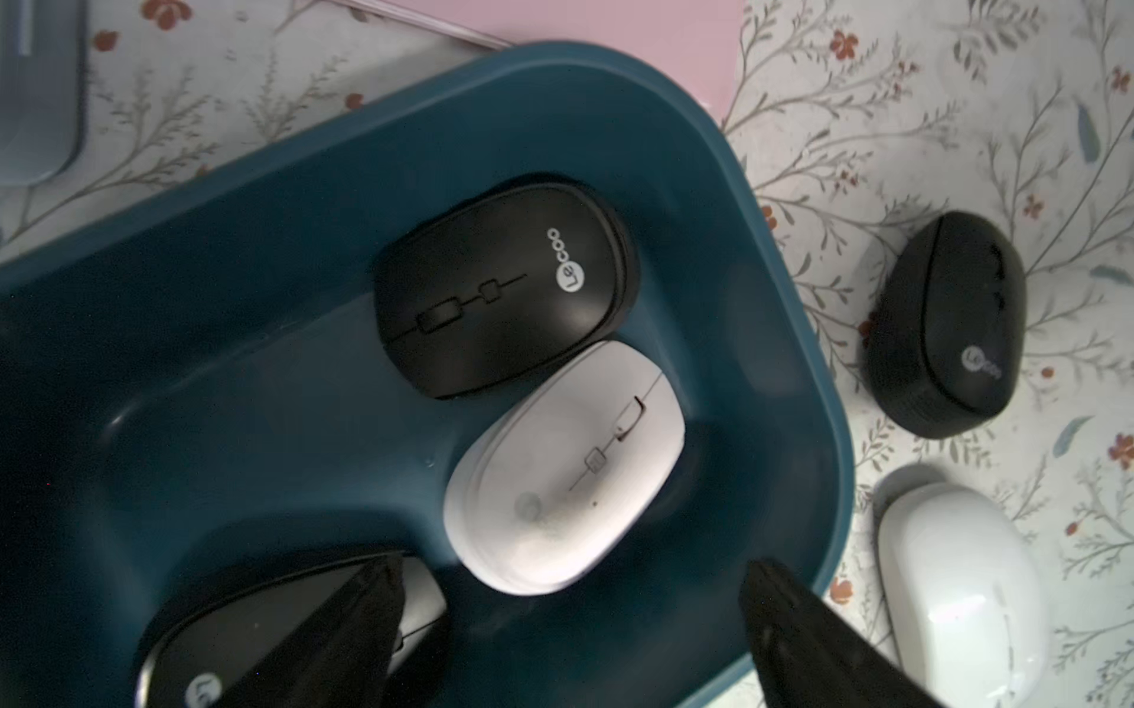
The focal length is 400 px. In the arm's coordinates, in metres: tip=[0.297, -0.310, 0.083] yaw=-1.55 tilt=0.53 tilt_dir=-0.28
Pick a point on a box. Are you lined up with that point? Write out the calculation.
Box: at (798, 368)
Where the gripper would land: (550, 529)
Offset right in the image ~ 0.068 m
Offset up in the image ~ 0.047 m
Image right, in the arm's axes = (cos(yaw), sin(yaw)) = (cos(-1.55), sin(-1.55)) = (0.021, -1.000)
Image up, in the arm's axes = (-sin(yaw), cos(yaw)) = (1.000, 0.021)
Move = offset right * image right + offset up * image up = 0.068 * (0.021, -1.000) + 0.047 * (1.000, 0.021) = (0.048, -0.067) m
Goal = tip + move = (0.297, -0.310) + (0.048, -0.067) = (0.345, -0.377) m
Distance to move = sqrt(0.048**2 + (-0.067)**2) = 0.082 m
Lined up (within 0.02 m)? 0.082 >= 0.02, so no
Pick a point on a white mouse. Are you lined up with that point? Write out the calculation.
White mouse: at (564, 471)
Where the gripper would land: (550, 529)
Offset right in the image ~ 0.005 m
Offset up in the image ~ 0.016 m
Image right, in the arm's axes = (cos(yaw), sin(yaw)) = (cos(-1.55), sin(-1.55)) = (0.021, -1.000)
Image up, in the arm's axes = (-sin(yaw), cos(yaw)) = (1.000, 0.021)
Move = offset right * image right + offset up * image up = 0.005 * (0.021, -1.000) + 0.016 * (1.000, 0.021) = (0.016, -0.005) m
Goal = tip + move = (0.297, -0.310) + (0.016, -0.005) = (0.313, -0.315) m
Distance to move = sqrt(0.016**2 + (-0.005)**2) = 0.017 m
Lined up (within 0.02 m)? 0.017 < 0.02, so yes
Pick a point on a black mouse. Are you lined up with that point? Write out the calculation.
Black mouse: at (502, 289)
Where the gripper would land: (550, 529)
Offset right in the image ~ -0.014 m
Offset up in the image ~ 0.072 m
Image right, in the arm's axes = (cos(yaw), sin(yaw)) = (cos(-1.55), sin(-1.55)) = (0.021, -1.000)
Image up, in the arm's axes = (-sin(yaw), cos(yaw)) = (1.000, 0.021)
Move = offset right * image right + offset up * image up = -0.014 * (0.021, -1.000) + 0.072 * (1.000, 0.021) = (0.072, 0.016) m
Goal = tip + move = (0.297, -0.310) + (0.072, 0.016) = (0.369, -0.294) m
Distance to move = sqrt(0.072**2 + 0.016**2) = 0.074 m
Lined up (within 0.02 m)? 0.074 >= 0.02, so no
